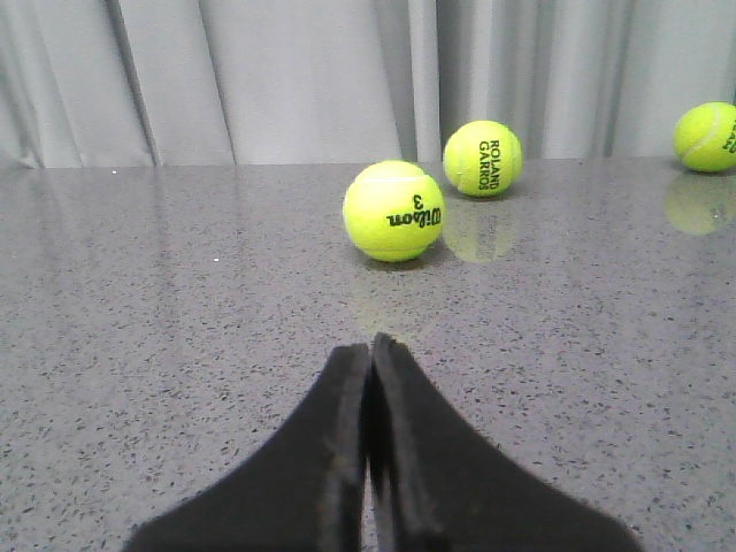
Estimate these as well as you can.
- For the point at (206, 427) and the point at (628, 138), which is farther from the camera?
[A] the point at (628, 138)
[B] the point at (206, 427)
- [A] the point at (628, 138)
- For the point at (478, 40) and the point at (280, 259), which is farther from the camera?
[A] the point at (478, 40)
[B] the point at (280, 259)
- [A] the point at (478, 40)
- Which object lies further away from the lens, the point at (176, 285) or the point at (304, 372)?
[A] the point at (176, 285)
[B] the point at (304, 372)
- [A] the point at (176, 285)
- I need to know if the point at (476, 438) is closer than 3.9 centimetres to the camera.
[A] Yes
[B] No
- [B] No
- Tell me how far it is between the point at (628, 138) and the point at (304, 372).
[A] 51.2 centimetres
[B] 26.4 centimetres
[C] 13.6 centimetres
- [A] 51.2 centimetres
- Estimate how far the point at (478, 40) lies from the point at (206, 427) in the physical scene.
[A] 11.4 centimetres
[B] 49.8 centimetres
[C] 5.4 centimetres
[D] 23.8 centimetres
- [B] 49.8 centimetres
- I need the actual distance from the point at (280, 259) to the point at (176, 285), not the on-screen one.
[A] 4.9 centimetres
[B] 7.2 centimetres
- [B] 7.2 centimetres
